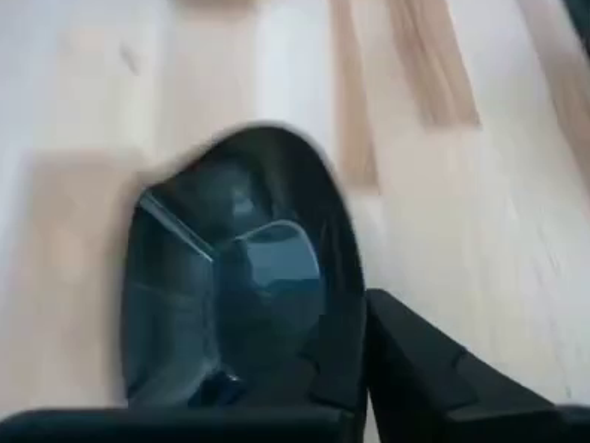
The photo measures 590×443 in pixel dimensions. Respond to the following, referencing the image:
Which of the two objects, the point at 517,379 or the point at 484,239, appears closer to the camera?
the point at 517,379

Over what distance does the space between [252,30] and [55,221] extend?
114 mm

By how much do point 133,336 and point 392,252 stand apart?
8.5 cm

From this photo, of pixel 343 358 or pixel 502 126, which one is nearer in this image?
pixel 343 358

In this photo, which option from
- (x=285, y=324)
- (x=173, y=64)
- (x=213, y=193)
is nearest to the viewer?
(x=285, y=324)

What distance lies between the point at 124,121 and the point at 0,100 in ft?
0.18

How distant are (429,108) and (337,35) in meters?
0.06

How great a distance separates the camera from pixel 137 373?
136mm

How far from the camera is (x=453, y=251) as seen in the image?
0.526 feet

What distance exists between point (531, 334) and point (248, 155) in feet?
0.34

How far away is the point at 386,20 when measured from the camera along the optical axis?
21.4cm

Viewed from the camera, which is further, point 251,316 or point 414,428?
point 251,316

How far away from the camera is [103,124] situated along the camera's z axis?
195mm

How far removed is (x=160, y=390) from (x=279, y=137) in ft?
0.27

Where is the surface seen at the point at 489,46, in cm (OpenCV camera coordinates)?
(8.4, -7.5, 20.4)

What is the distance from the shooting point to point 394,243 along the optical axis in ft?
0.54

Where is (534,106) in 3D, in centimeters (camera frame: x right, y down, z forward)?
(9.5, -4.6, 18.7)

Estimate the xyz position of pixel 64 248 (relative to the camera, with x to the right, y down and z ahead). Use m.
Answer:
(-0.079, 0.009, 0.170)

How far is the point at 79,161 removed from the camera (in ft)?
0.61

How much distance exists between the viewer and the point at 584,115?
184 mm

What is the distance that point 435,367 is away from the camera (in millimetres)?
67

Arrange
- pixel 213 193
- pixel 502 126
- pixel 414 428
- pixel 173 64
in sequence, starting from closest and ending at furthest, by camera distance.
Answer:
pixel 414 428
pixel 213 193
pixel 502 126
pixel 173 64

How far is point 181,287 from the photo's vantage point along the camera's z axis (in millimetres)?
145
